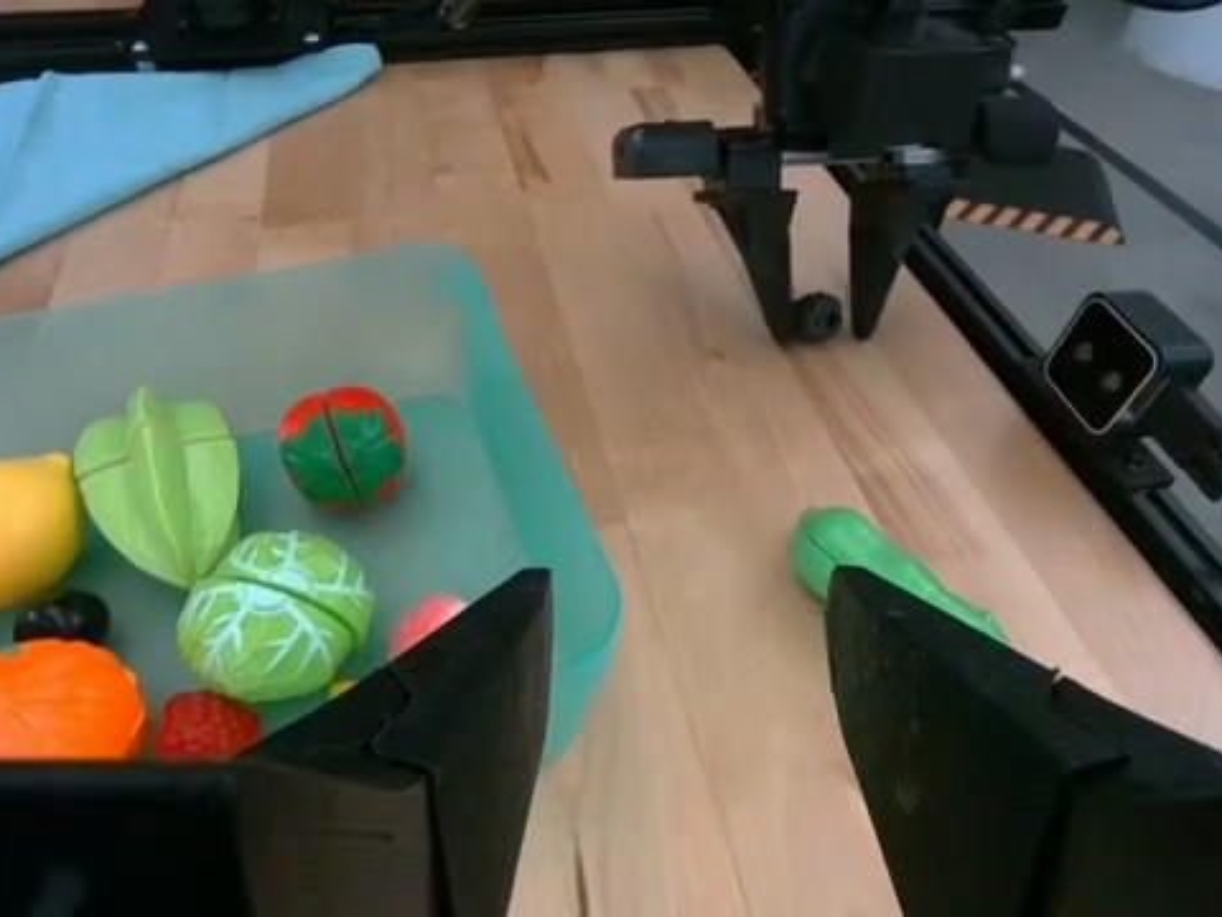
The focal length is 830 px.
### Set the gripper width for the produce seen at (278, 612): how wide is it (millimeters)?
Roughly 50 mm

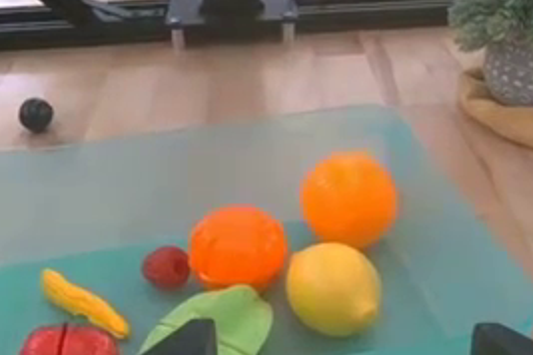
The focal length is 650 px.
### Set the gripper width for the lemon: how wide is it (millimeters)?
Roughly 44 mm

